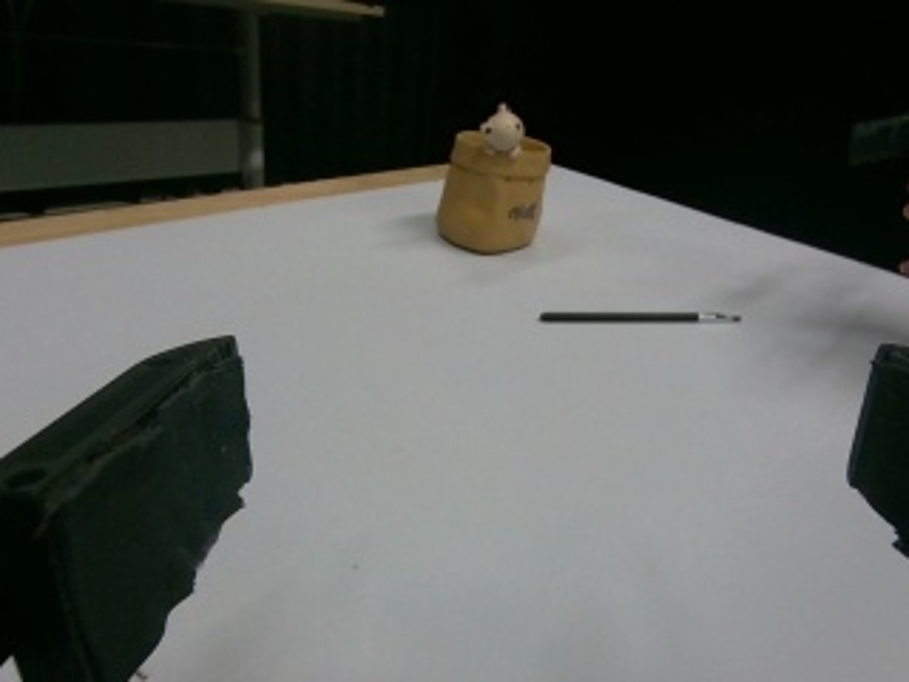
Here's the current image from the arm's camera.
Estimate the tan holder's real width, not how big it looks in the image.
Close to 0.076 m.
